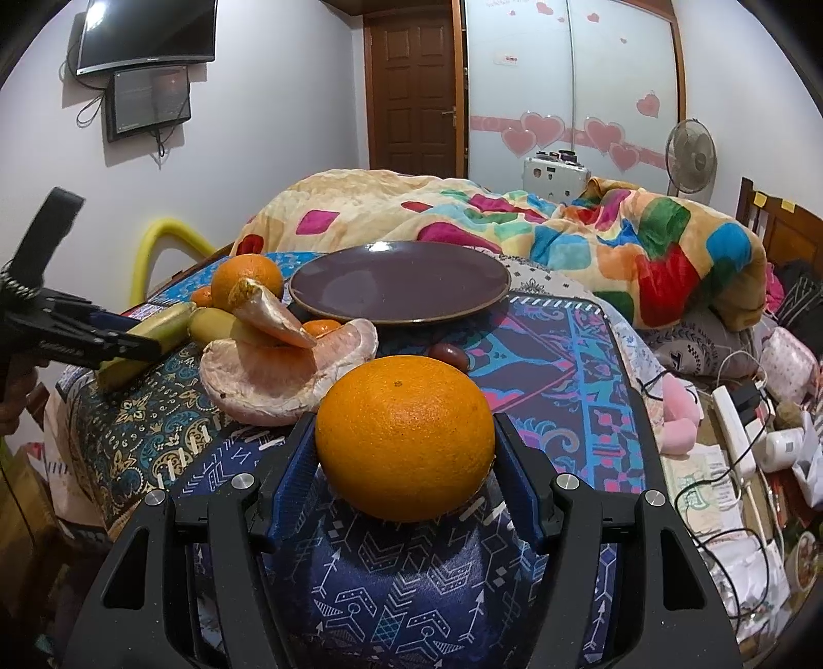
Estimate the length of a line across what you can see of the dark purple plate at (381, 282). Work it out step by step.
True size ≈ 19.0 cm
Opposite edges: (290, 283), (510, 283)
Apparent size = 510 - 290 = 220 px
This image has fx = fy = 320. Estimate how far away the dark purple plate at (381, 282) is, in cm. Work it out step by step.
Depth = focal length × true size / apparent size = 320 × 19.0 / 220 = 27.6 cm
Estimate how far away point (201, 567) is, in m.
0.09
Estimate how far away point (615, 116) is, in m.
1.26
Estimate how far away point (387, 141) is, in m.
2.40
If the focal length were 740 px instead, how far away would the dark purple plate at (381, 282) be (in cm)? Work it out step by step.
Depth = focal length × true size / apparent size = 740 × 19.0 / 220 = 63.9 cm
